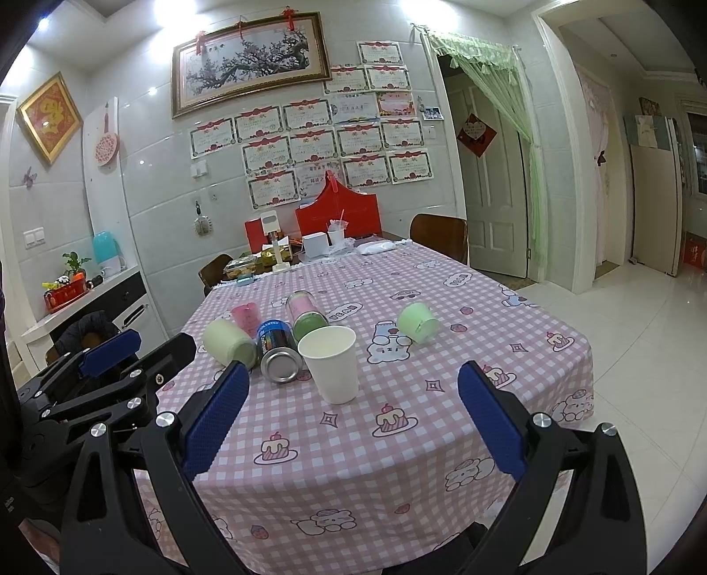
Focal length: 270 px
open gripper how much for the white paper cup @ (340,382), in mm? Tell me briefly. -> Around 60 mm across.
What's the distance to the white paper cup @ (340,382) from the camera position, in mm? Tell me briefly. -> That's 324 mm.
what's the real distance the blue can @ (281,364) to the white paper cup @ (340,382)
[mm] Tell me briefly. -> About 107 mm, straight-line.
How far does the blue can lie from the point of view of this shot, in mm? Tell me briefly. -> Close to 381 mm.
